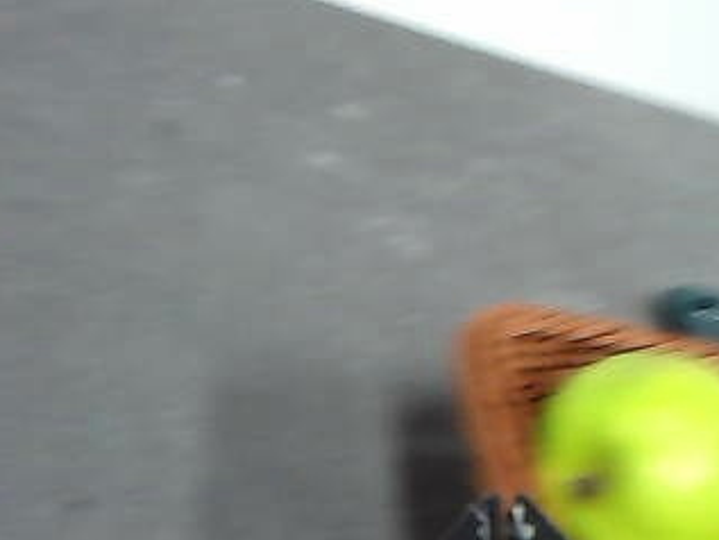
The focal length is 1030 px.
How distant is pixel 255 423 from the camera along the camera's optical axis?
34.3 cm

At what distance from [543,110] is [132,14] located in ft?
0.930

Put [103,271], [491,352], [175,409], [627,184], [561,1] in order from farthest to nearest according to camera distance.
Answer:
[561,1] → [627,184] → [103,271] → [175,409] → [491,352]

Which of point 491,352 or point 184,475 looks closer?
point 491,352

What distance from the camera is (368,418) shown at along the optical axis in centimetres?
36.1

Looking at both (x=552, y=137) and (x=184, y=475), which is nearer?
(x=184, y=475)

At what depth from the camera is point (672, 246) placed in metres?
0.594

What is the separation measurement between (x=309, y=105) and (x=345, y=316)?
216 millimetres

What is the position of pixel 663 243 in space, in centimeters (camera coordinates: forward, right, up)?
(59.4, 17.9, 1.6)

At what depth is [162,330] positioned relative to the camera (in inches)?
14.66

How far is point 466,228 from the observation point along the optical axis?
1.727 ft

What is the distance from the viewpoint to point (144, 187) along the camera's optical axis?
0.458 m

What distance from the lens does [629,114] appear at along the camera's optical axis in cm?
80.2

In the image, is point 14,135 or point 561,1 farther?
point 561,1

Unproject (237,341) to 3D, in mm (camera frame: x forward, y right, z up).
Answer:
(380, -44, -26)

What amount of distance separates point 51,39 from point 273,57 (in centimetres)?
13.3

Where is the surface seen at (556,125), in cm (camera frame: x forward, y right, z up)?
(71.7, 13.8, 10.2)

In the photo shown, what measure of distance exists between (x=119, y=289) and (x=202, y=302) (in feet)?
0.096

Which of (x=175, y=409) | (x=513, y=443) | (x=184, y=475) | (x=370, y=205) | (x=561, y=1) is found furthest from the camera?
(x=561, y=1)

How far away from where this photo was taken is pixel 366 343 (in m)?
0.404

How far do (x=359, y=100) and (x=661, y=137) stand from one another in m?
0.272

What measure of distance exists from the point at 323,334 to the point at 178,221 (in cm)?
8.5

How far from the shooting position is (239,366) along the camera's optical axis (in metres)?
0.367
